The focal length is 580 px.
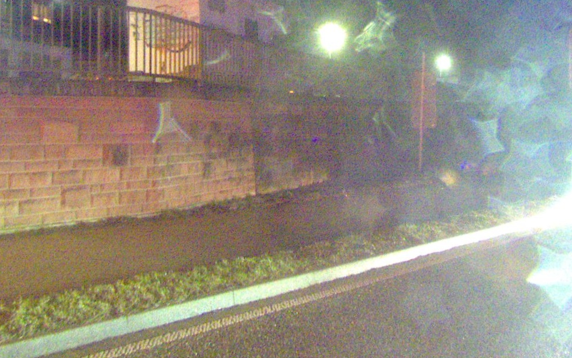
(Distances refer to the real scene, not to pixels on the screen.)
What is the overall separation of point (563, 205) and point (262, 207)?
493 centimetres

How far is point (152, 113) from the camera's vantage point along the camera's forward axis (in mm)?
7753

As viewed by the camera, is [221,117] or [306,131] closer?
[221,117]

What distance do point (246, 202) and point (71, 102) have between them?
3.40 meters

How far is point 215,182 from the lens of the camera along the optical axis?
9.33m

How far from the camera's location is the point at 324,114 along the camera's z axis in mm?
14258

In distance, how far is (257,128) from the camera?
10821mm

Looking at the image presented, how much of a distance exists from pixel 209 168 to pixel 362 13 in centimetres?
6141

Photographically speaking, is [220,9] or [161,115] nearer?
[161,115]

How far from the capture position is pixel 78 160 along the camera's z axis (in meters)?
6.99

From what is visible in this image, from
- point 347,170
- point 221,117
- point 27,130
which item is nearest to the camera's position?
point 27,130

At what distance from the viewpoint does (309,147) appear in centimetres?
1319

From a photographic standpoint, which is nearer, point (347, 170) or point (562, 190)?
point (562, 190)

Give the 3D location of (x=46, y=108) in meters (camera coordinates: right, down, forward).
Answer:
(-2.88, -0.80, 6.64)

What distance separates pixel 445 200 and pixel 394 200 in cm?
90

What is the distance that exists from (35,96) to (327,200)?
5.06 meters

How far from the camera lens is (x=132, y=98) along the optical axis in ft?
24.7

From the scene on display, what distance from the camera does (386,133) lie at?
1936cm

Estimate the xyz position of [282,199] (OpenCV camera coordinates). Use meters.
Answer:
(-0.08, 0.32, 9.74)

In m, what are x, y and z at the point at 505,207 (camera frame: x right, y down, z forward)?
(3.29, 0.38, 9.51)

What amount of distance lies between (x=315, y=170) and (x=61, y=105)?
7.48 meters

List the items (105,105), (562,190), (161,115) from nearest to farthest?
(105,105), (161,115), (562,190)

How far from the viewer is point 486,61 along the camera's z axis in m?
59.1
